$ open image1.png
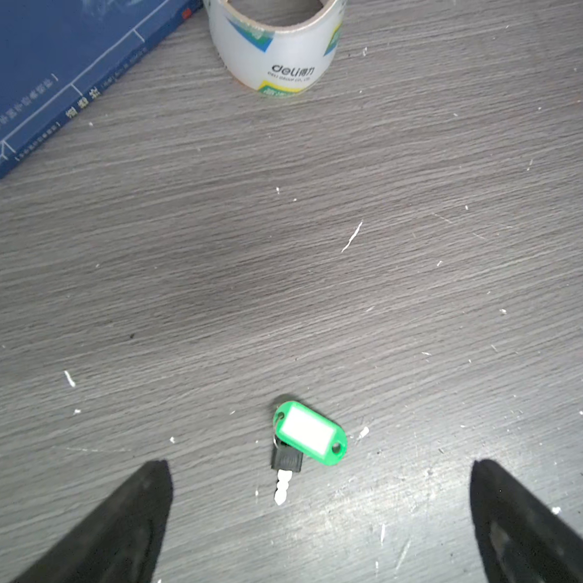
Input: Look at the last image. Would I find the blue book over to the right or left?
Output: left
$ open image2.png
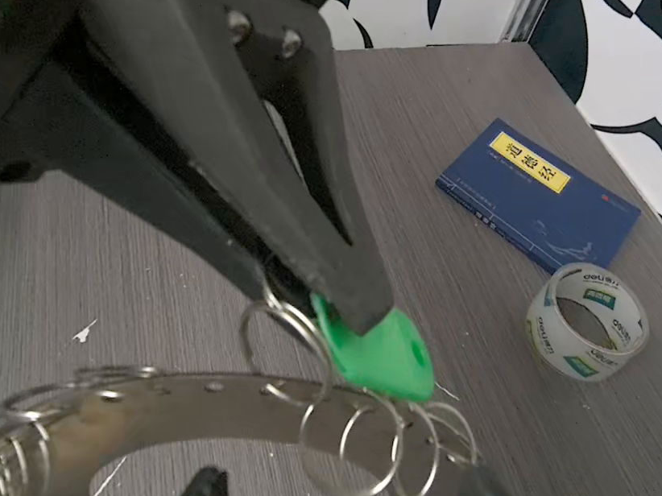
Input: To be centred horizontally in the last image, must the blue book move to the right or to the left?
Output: left
